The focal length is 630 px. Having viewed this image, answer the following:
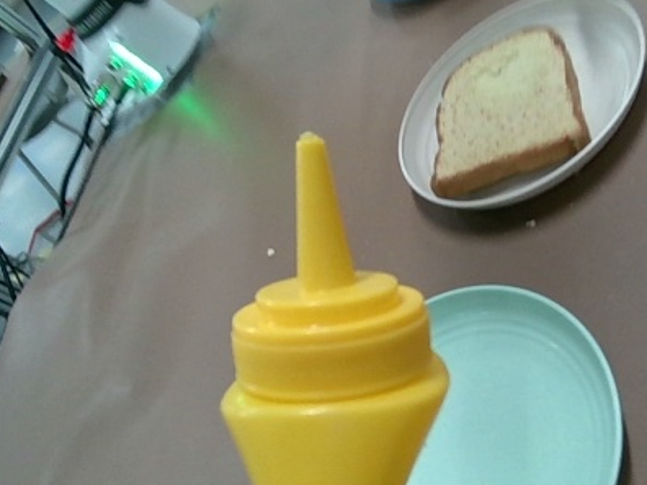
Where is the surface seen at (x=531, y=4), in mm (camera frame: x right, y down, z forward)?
(169, -193, 514)

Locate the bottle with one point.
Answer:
[329, 399]

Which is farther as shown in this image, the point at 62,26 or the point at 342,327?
the point at 62,26

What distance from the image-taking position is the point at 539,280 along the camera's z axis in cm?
39.0

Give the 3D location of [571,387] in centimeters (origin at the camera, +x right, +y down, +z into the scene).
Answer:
(13.6, 8.0, 32.9)

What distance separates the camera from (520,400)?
1.137 feet

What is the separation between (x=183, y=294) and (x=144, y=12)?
526 millimetres

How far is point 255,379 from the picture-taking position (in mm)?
107

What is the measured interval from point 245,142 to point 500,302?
1.491 feet

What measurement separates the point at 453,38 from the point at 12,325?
27.83 inches

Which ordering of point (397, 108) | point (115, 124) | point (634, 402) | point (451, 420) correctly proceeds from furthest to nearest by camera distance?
point (115, 124), point (397, 108), point (451, 420), point (634, 402)

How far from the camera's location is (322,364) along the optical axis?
0.102 meters

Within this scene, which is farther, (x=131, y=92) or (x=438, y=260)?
(x=131, y=92)

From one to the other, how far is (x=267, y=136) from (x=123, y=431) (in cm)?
34.7

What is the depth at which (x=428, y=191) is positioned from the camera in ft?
1.544

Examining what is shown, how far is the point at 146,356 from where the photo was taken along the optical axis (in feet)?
2.140

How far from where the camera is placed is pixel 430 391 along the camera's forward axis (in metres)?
0.105

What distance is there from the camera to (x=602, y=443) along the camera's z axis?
0.300 metres
